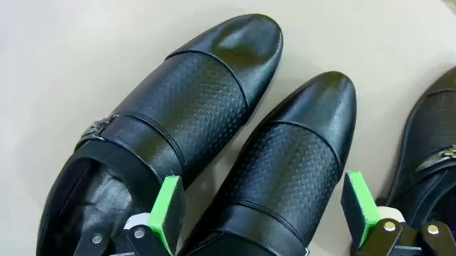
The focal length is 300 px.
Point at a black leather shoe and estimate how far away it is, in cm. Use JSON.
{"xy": [258, 225], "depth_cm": 16.8}
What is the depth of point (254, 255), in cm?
15.7
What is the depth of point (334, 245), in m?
0.258
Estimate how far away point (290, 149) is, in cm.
21.3
